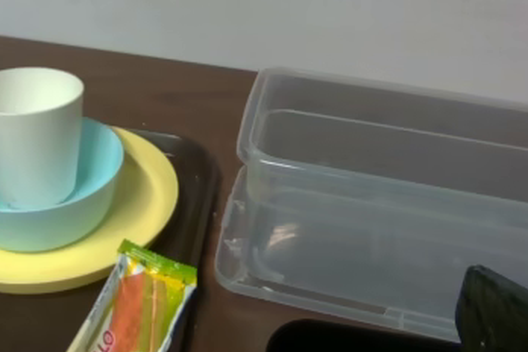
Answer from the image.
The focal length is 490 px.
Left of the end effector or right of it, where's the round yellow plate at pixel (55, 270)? left
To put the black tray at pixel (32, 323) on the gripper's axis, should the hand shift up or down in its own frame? down
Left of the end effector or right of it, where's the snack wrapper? left
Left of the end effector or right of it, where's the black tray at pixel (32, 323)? left
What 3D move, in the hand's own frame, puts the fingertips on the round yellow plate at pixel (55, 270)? left by 9.4 cm, down by 13.4 cm, forward by 17.0 cm
